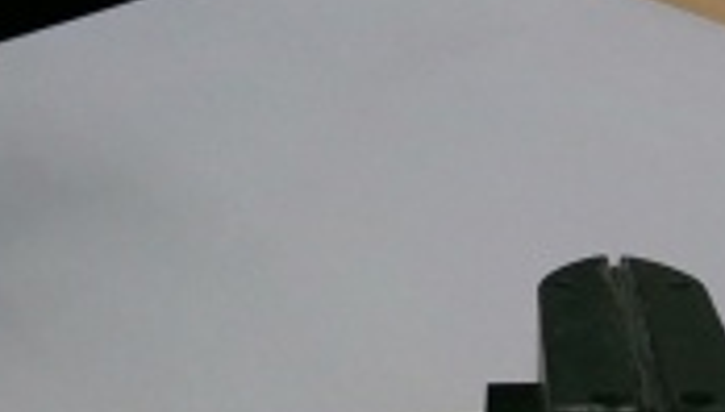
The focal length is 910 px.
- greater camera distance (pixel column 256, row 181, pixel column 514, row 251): Pixel column 256, row 181.
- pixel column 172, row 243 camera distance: 341 millimetres.
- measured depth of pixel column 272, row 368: 278 millimetres.
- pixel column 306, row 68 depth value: 445 millimetres.
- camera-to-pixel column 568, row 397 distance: 74 millimetres.
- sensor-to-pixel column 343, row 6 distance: 501 millimetres.
